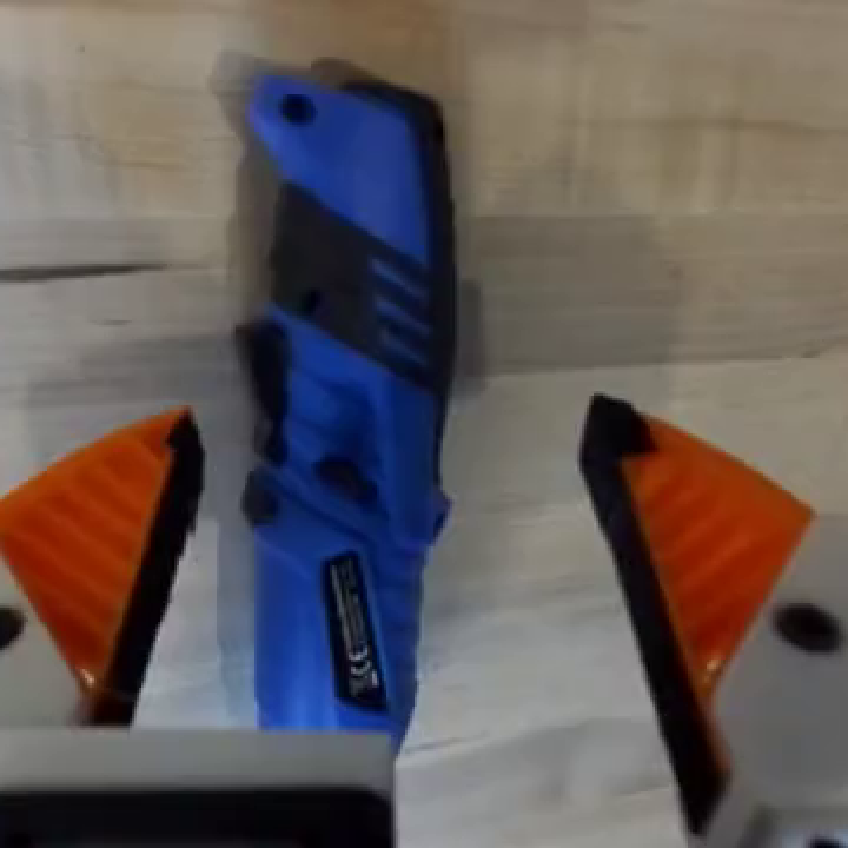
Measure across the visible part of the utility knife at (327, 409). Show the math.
Physical size ≈ 4.8 cm
Edges: (258, 408), (447, 412)
Size in the image = √((447 − 258)² + (412 − 408)²) = 189 px
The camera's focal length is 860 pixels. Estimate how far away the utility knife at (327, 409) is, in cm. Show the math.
Distance = focal length × physical size / size in the image = 860 × 4.8 / 189 = 21.8 cm
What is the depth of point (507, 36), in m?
0.229
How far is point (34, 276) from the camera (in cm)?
21.6
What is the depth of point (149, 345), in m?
0.230
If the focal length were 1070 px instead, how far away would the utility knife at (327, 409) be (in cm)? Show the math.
Distance = focal length × physical size / size in the image = 1070 × 4.8 / 189 = 27.2 cm
